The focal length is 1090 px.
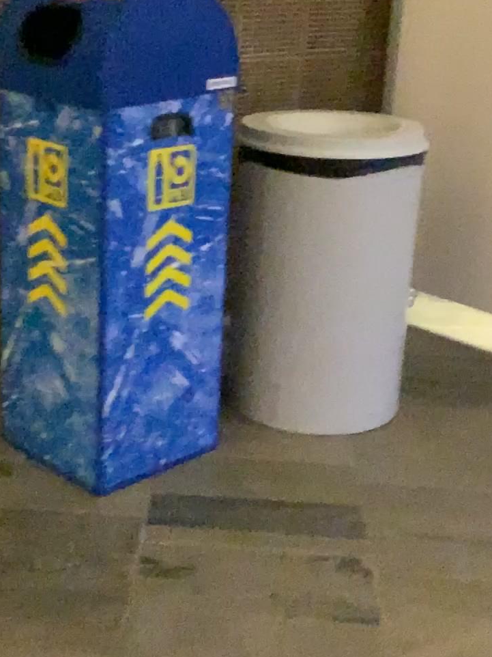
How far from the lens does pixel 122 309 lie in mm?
2228

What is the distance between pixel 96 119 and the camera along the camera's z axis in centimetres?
208

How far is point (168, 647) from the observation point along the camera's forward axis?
1882mm

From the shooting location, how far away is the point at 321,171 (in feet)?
8.22

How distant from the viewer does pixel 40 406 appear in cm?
243

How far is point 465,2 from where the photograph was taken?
3.04 meters

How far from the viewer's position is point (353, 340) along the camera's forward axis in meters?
2.61

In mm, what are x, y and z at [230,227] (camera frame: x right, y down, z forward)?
(-43, -267, 2891)

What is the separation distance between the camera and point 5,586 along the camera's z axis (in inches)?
79.3

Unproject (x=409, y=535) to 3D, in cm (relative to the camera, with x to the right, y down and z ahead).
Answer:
(33, 42, 230)

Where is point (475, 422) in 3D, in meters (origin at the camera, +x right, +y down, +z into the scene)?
(0.59, 0.24, 2.85)

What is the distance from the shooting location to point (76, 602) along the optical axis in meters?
1.99

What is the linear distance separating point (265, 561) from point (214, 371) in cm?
53

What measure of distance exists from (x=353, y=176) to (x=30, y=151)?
0.73 metres
